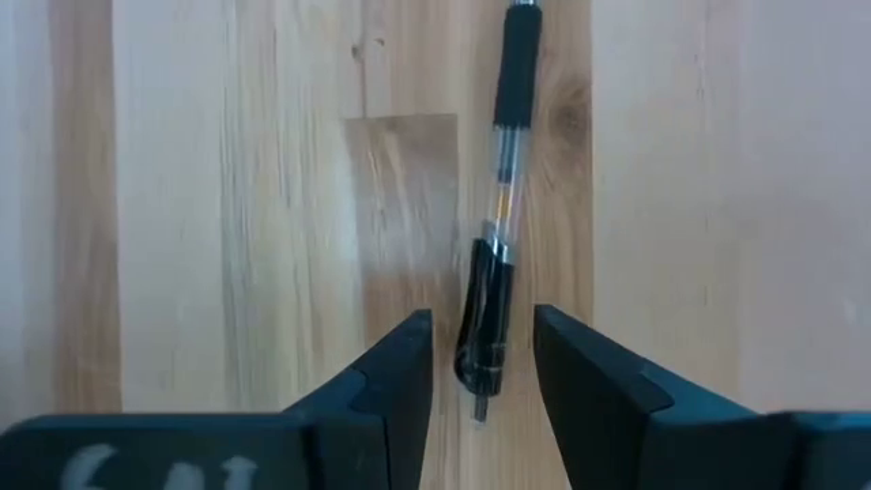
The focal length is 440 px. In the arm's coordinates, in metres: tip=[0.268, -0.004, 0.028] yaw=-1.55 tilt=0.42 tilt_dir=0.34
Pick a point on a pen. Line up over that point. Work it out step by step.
Pen: pixel (493, 255)
Going straight down, the gripper lands at: (486, 313)
Error right in the picture ≈ 0.002 m
Error up in the picture ≈ 0.019 m
Picture right, in the arm's axes = (cos(yaw), sin(yaw)) = (cos(-1.55), sin(-1.55)) = (0.021, -1.000)
Picture up, in the arm's axes = (-sin(yaw), cos(yaw)) = (1.000, 0.021)
Move = error right * picture right + error up * picture up = 0.002 * (0.021, -1.000) + 0.019 * (1.000, 0.021) = (0.019, -0.002) m
Goal = tip + move = (0.268, -0.004) + (0.019, -0.002) = (0.287, -0.006) m
Distance to move = sqrt(0.019^2 + (-0.002)^2) = 0.019 m
Lined up already (within 0.02 m)? 0.019 < 0.02, so yes
